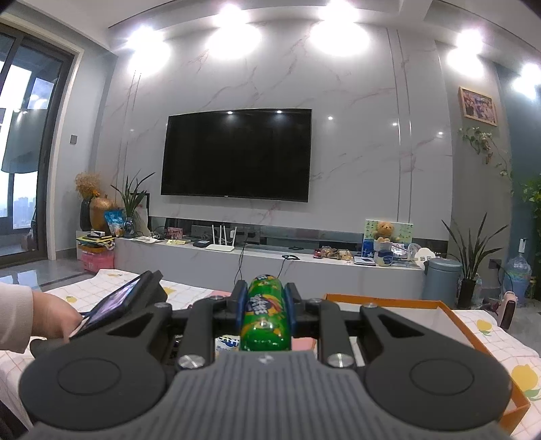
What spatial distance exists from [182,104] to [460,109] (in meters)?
2.45

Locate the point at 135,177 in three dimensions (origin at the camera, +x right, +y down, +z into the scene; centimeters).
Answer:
(-125.7, -47.4, 213.3)

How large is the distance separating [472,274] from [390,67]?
175.9 centimetres

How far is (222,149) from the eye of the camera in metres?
1.83

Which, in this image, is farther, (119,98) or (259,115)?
(119,98)

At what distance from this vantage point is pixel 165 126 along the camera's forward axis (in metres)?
2.02

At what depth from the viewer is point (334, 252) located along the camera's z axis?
179.1cm

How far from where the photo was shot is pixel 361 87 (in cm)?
167.6

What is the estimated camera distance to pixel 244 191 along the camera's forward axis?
1.82m

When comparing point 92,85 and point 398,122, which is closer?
point 398,122

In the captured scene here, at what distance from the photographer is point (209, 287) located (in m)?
1.75

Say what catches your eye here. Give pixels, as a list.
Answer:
- green snack tube (265, 318)

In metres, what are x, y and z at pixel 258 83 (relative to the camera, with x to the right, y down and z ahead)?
(-0.077, -1.172, 1.830)

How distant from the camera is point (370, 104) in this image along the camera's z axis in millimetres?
1674

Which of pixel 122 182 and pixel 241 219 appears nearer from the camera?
pixel 241 219

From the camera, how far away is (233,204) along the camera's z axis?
1.94 meters

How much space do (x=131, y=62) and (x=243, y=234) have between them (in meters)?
2.37

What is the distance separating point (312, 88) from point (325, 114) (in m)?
0.24
